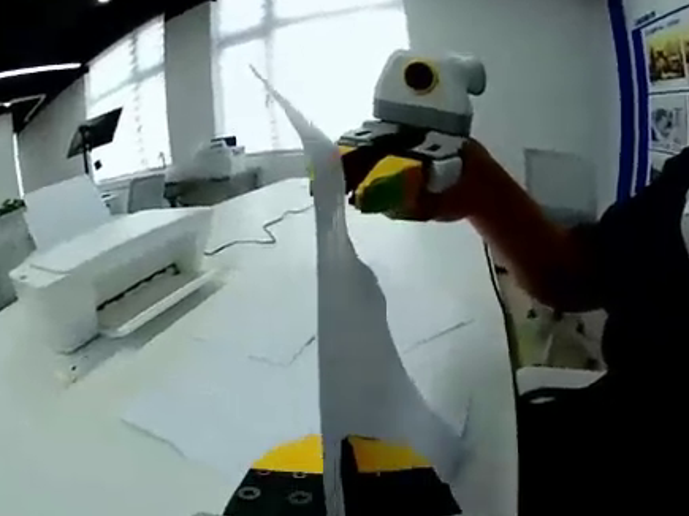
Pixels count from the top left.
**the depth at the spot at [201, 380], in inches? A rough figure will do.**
Roughly 15 inches from the viewpoint.

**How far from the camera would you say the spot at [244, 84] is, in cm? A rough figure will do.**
It's 254 centimetres away.

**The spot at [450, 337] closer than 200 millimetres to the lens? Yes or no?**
no

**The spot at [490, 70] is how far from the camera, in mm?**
It's about 1955 millimetres away.

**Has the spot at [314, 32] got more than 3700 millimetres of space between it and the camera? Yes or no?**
no

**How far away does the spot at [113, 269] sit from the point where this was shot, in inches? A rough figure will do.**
Maybe 18 inches.

